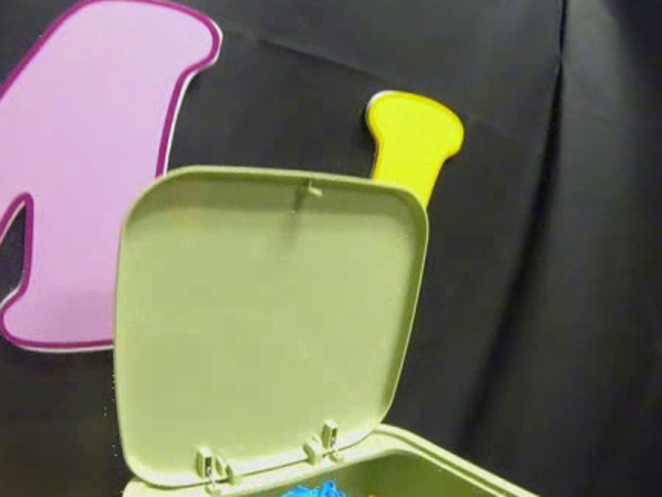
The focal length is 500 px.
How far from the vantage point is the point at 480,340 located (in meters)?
0.74

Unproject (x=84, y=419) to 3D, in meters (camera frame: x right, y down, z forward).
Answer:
(-0.205, 0.159, 0.346)

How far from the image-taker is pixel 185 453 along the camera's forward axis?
0.24 metres

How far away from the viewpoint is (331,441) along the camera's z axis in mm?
297

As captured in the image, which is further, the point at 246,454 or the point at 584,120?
the point at 584,120

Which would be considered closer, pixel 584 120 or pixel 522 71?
pixel 522 71

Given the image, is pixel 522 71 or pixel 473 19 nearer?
pixel 473 19

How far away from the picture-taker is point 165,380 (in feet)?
0.73

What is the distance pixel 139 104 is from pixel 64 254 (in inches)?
5.24

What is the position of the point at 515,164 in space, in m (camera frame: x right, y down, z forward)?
(0.275, -0.145, 0.682)

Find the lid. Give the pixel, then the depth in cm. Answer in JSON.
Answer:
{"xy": [268, 318], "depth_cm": 24.9}

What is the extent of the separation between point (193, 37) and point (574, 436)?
0.86 m

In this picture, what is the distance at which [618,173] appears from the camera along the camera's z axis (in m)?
0.72

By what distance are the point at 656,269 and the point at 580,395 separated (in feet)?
0.90

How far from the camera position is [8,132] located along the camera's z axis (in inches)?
10.33

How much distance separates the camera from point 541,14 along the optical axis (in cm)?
66.4

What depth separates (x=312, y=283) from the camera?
25.8 cm

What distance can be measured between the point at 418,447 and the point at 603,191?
63.7cm
